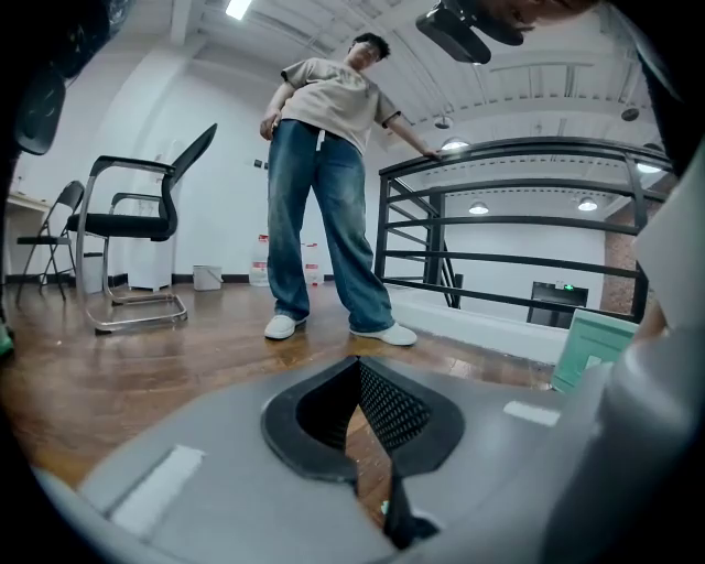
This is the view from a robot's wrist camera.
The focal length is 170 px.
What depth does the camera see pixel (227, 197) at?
127.1 cm
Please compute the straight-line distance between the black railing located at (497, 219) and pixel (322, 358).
89.9 cm
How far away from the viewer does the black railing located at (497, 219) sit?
57.8 cm
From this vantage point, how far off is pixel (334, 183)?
57.1 cm
